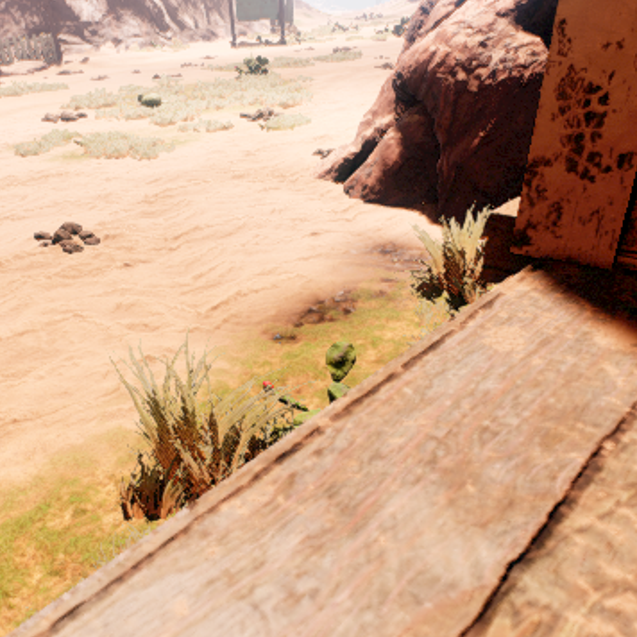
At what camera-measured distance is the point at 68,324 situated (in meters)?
3.16

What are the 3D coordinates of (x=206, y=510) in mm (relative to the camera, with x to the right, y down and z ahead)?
(-117, 202, 566)

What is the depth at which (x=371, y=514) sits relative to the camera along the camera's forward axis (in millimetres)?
563

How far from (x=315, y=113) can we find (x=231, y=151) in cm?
278

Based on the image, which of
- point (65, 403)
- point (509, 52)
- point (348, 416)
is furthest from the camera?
point (509, 52)

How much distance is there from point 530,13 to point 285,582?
186 inches

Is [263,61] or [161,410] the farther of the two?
[263,61]

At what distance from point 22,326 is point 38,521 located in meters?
1.67

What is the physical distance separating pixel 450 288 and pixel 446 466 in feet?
9.50

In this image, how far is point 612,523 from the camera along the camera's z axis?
0.55m

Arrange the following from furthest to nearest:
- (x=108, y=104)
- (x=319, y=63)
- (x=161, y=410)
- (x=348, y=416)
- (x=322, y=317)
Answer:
(x=319, y=63)
(x=108, y=104)
(x=322, y=317)
(x=161, y=410)
(x=348, y=416)

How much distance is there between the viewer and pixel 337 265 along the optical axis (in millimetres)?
3861

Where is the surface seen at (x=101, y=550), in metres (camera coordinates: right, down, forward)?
(-0.66, 0.70, 1.58)

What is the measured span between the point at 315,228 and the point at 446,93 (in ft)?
4.16

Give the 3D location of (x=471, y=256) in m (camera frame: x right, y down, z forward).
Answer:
(0.85, -0.32, 3.49)

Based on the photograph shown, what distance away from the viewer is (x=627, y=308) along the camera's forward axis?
0.95 m

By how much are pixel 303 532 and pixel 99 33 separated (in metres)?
28.5

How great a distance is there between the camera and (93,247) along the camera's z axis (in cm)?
434

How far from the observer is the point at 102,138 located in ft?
26.3

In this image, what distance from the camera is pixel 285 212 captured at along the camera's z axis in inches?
197

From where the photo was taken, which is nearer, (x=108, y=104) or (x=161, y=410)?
(x=161, y=410)

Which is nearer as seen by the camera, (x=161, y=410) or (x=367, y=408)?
(x=367, y=408)

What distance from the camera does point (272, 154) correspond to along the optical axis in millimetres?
7038
